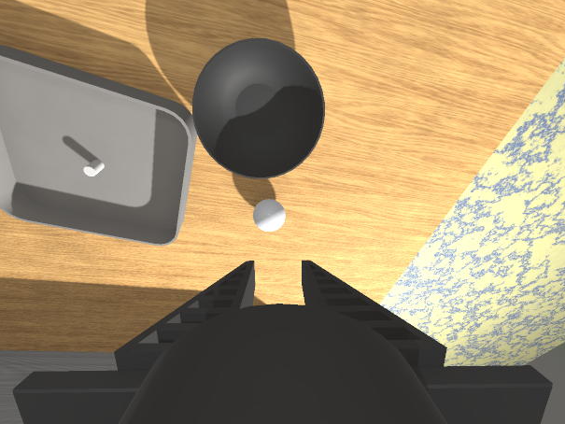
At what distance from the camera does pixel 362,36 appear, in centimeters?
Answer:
About 37.5 cm.
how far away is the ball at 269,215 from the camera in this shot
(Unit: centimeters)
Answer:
It's 46.6 cm away.
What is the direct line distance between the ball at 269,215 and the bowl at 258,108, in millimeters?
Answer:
About 187 mm, straight-line.
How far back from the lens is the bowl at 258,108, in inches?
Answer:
16.1 in.
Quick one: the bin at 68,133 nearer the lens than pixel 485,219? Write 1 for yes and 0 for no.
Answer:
1
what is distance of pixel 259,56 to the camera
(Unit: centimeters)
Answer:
Roughly 35.1 cm.
